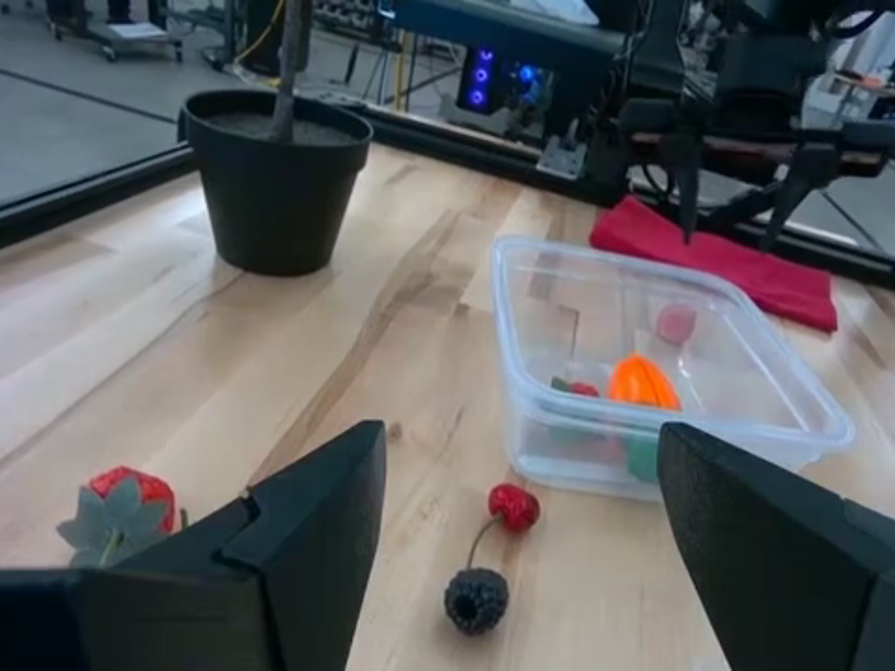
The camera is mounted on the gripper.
For it to be horizontally centred in the picture, the potted plant would have to travel to the right.
Sliding the red cloth at pixel (785, 286) over to the dark berry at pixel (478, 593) would move it in the image in this vertical direction: down.
To bring the red cloth at pixel (785, 286) to the horizontal middle of the image, push it to the left.
Judged by distance to the camera, the red cloth at pixel (785, 286) versus the potted plant is farther.
